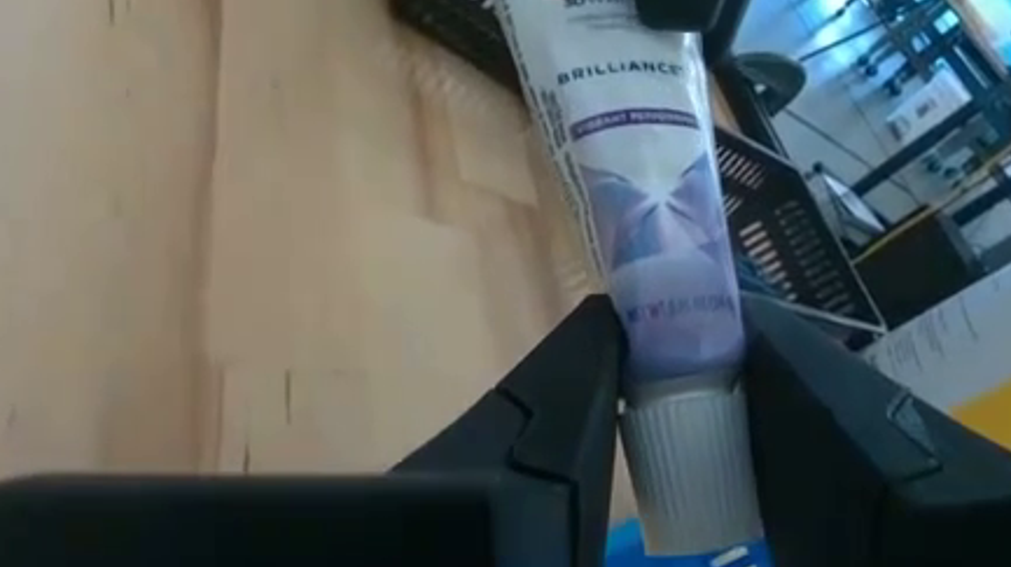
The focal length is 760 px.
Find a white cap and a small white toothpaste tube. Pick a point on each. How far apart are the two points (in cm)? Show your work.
White cap: pixel (685, 435), depth ≈ 9.0 cm
Small white toothpaste tube: pixel (612, 73), depth ≈ 10.6 cm
Difference in the image plane ≈ 4.6 cm
Depth difference = 10.6 - 9.0 = 1.6 cm
Straight-line distance = sqrt(difference in the image plane^2 + depth difference^2) = sqrt(4.6^2 + 1.6^2) = 4.9 cm
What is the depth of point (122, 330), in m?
0.17
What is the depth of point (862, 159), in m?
4.06
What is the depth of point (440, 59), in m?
0.34
